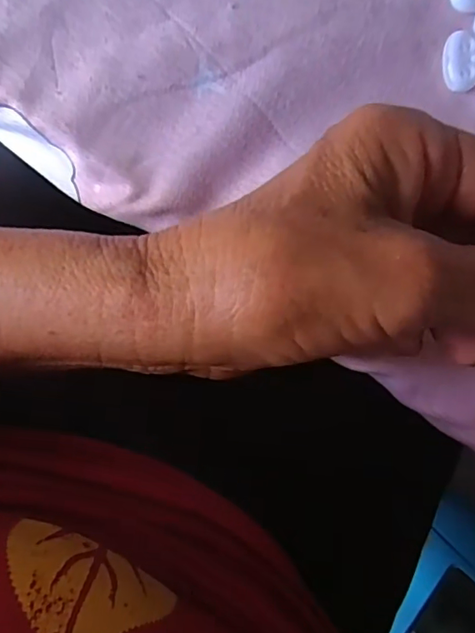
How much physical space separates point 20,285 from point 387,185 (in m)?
0.099

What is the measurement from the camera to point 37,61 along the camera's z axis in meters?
0.205

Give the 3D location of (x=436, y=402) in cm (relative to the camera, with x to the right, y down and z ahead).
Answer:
(8.7, 3.8, 22.4)

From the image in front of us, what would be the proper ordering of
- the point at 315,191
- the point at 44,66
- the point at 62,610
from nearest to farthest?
the point at 62,610 < the point at 315,191 < the point at 44,66

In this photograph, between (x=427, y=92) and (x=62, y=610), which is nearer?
(x=62, y=610)

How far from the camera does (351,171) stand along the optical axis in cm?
13.8

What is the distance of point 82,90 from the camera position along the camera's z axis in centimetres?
20.7

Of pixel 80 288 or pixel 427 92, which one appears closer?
pixel 80 288

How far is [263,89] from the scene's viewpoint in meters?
0.214

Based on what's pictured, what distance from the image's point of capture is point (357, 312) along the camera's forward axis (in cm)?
12.6

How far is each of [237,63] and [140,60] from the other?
1.46 inches

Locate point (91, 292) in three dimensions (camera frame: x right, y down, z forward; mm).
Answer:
(-36, -5, 130)

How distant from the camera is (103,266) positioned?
13.1cm

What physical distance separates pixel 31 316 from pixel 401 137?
0.109 metres

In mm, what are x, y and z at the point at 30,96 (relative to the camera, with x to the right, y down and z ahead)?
(-78, -82, 205)

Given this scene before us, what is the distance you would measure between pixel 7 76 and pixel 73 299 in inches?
4.76

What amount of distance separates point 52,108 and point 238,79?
72mm

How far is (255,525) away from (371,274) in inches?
5.21

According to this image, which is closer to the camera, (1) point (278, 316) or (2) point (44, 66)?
(1) point (278, 316)

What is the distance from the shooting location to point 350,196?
13.5 cm

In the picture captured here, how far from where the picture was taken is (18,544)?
0.128 meters

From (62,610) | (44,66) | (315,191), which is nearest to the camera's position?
(62,610)

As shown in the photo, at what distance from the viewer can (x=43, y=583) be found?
11.8 cm
